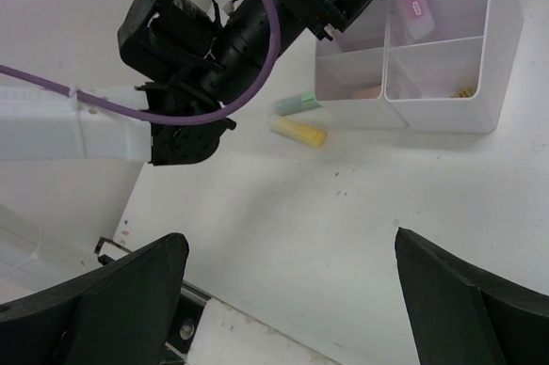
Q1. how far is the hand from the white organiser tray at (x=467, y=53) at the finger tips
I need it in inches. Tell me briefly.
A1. 11.2 inches away.

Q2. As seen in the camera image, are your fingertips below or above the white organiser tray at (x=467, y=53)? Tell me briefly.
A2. The fingertips appear below the white organiser tray at (x=467, y=53) in the camera image.

